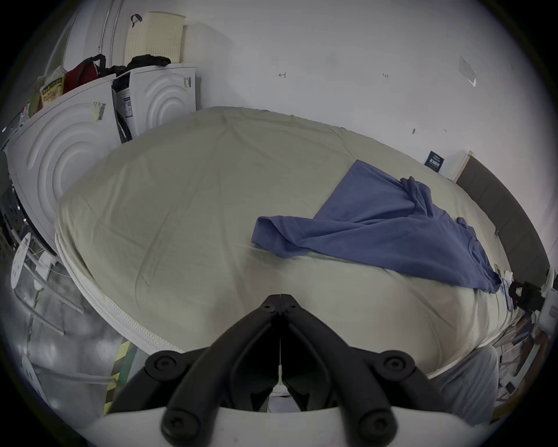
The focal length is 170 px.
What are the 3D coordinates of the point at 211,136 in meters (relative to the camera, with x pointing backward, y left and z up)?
(-0.455, 0.216, 0.281)

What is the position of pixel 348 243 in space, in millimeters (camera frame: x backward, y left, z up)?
(-228, -101, -28)

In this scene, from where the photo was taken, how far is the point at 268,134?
514 mm

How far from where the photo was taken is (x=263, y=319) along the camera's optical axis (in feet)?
0.252

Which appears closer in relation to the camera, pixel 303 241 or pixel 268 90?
pixel 303 241

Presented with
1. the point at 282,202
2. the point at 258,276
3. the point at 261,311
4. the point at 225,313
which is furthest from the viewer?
the point at 282,202

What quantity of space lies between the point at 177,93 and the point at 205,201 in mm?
1015

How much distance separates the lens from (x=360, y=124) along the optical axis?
91.1 cm

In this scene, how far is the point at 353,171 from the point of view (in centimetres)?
39.8

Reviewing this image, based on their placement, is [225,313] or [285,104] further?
[285,104]

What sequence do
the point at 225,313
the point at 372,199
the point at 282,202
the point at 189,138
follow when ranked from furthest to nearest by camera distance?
1. the point at 189,138
2. the point at 372,199
3. the point at 282,202
4. the point at 225,313

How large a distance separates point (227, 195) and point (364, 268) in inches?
9.66

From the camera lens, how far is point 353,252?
224mm

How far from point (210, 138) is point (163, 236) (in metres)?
0.372

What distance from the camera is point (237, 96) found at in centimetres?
93.8

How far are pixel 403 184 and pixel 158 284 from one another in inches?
23.34

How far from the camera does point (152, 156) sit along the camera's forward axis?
346 millimetres

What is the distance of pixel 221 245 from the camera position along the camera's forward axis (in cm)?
20.4

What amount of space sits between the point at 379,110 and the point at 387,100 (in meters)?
0.101

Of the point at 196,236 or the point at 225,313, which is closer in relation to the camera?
the point at 225,313

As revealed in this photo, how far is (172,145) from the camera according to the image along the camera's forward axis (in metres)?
0.397

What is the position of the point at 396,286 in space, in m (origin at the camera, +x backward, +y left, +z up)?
(-0.194, -0.174, -0.092)

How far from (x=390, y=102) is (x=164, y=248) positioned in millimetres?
1342
